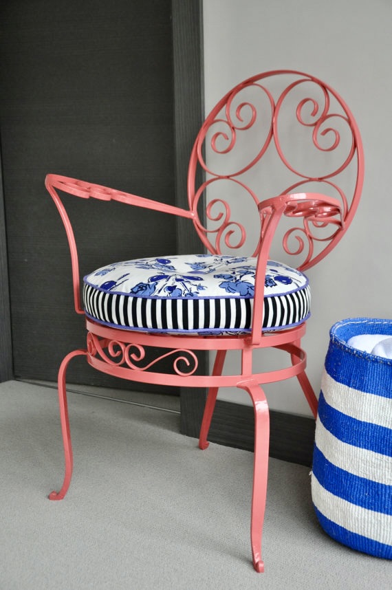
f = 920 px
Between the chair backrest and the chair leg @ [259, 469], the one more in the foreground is the chair leg.
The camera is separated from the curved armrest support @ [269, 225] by 1.6 m.
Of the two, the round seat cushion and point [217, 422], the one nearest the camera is the round seat cushion.
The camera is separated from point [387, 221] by 1.9 m.
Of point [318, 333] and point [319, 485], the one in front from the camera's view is point [319, 485].
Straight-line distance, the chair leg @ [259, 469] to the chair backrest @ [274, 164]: 0.7 m.
